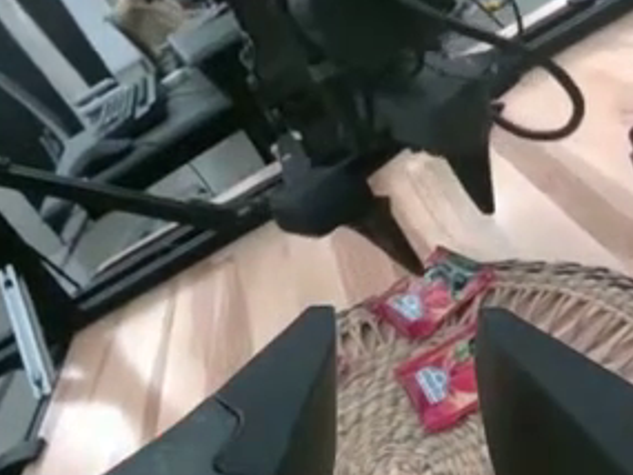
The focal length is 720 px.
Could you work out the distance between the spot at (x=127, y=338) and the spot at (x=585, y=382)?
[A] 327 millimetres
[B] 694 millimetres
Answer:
B
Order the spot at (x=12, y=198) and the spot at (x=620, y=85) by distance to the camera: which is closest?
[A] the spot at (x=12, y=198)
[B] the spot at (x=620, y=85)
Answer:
B
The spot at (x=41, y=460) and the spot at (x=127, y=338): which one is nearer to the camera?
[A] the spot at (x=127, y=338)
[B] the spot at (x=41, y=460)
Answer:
B
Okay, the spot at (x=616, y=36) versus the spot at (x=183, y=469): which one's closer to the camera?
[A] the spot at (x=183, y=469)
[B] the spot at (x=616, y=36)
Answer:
A
